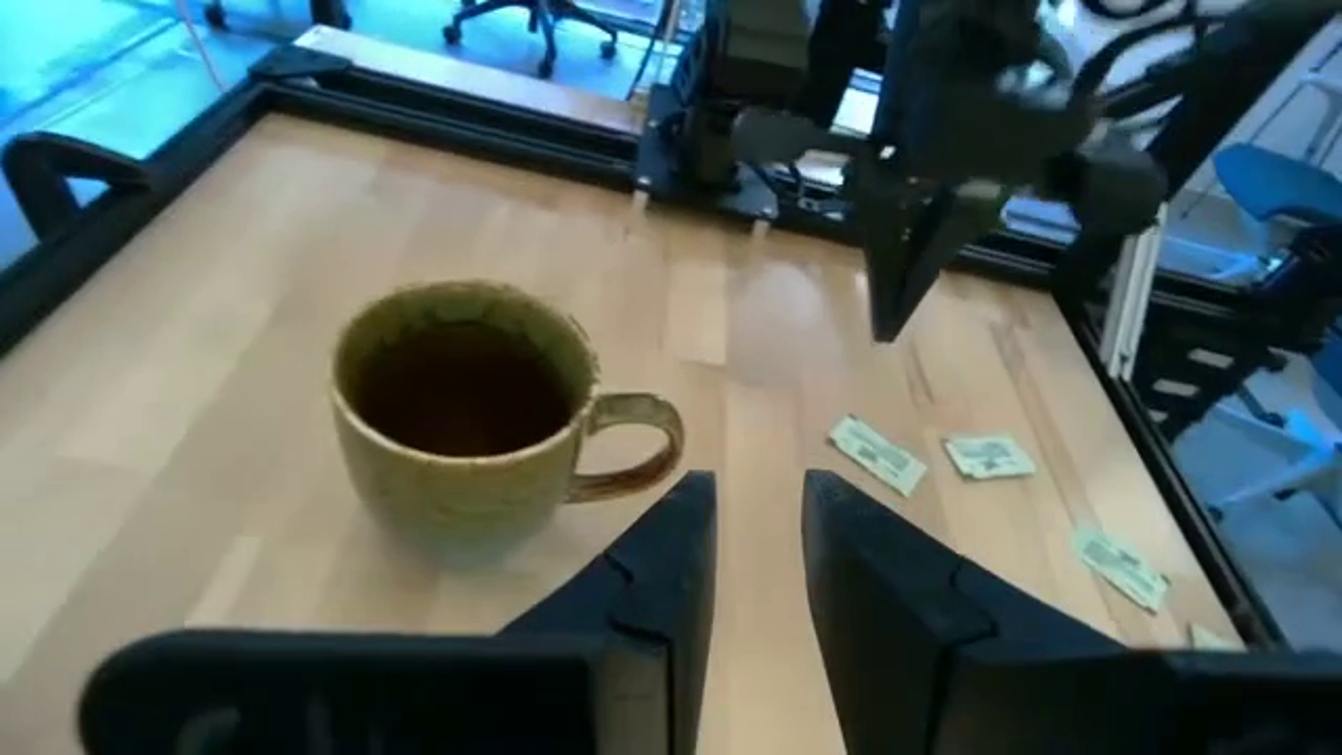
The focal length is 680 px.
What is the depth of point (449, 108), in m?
0.587
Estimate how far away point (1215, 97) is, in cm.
50.5
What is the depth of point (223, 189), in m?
0.465
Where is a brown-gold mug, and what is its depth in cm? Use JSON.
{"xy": [472, 405], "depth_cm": 33.1}
